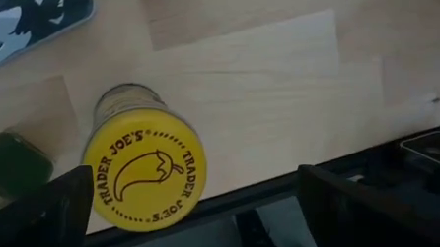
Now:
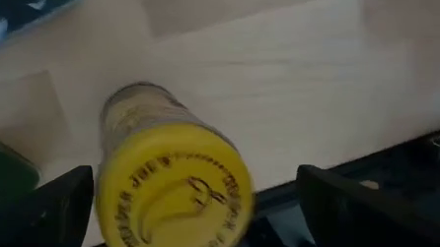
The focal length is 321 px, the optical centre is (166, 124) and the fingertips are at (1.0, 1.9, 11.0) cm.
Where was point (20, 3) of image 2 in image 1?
[43, 18]
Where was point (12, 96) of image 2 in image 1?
[32, 97]
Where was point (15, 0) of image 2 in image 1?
[39, 16]
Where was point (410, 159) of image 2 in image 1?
[381, 160]
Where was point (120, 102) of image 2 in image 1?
[111, 97]
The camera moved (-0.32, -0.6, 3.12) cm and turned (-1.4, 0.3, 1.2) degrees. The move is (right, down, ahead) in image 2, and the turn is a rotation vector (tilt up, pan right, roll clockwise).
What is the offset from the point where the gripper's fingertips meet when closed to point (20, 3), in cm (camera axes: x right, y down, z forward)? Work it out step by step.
Match in image 1: (43, 18)
Lens distortion: small
With the camera's turn undone = (43, 18) rotated by (1.4, -0.3, -1.2) degrees = (38, 12)
Disparity in x = 38 - 20 = 18 px
Pixels from centre = 38 - 166 = -128 px
Depth = (focal length × move right - pixels from centre × move ahead) / disparity = (321 × (-0.32) - (-128) × 3.12) / 18 = (-102.72 - (-399.36)) / 18 = 296.64 / 18 = 16.5 cm
Right of the camera ≈ -7.6 cm
Down from the camera ≈ -6.3 cm
From the fingertips = (right, down, depth) - fingertips = (-7.6, -6.3, 16.5) - (1.0, 1.9, 11.0) = (-8.6, -8.2, 5.5) cm
Between the fingers? no
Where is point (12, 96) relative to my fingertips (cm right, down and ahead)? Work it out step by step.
Match in image 1: (32, 97)
Lens distortion: small
With the camera's turn undone = (32, 97) rotated by (1.4, -0.3, -1.2) degrees = (29, 92)
Disparity in x = 29 - 12 = 17 px
Pixels from centre = 29 - 166 = -137 px
Depth = (focal length × move right - pixels from centre × move ahead) / disparity = (321 × (-0.32) - (-137) × 3.12) / 17 = (-102.72 - (-427.44)) / 17 = 324.72 / 17 = 19.1 cm
Right of the camera = (x - centre x) × depth / focal length = (12 - 166) × 19.1 / 321 = -9.2 cm
Down from the camera = (y - centre y) × depth / focal length = (96 - 124) × 19.1 / 321 = -1.7 cm
From the fingertips = (right, down, depth) - fingertips = (-9.2, -1.7, 19.1) - (1.0, 1.9, 11.0) = (-10.2, -3.6, 8.1) cm
Between the fingers? no
